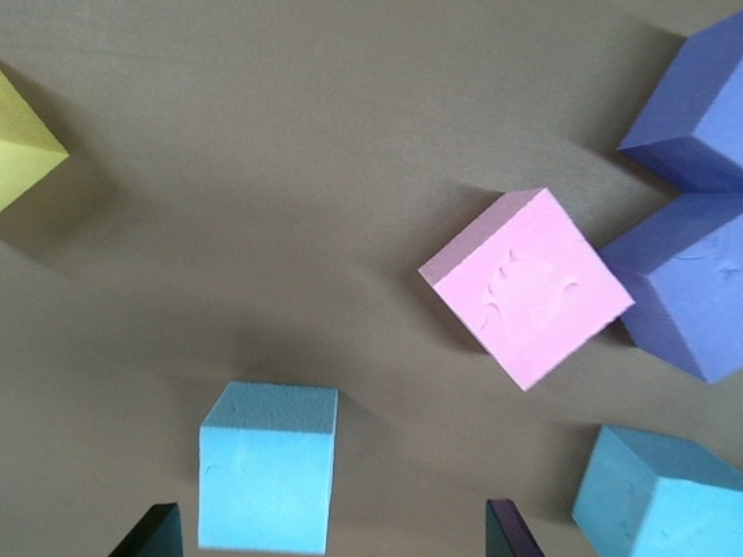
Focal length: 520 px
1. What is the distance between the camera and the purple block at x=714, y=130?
203 mm
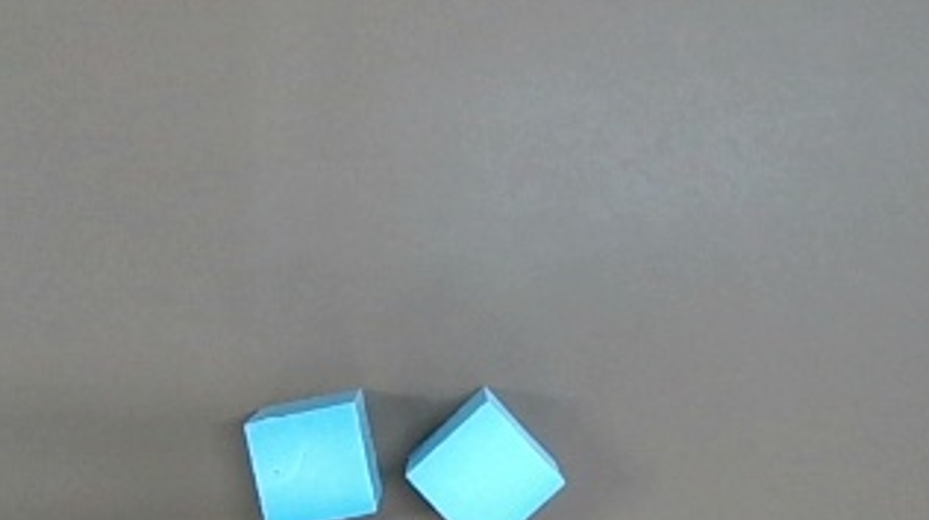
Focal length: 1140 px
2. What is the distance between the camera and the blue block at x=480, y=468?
604 mm
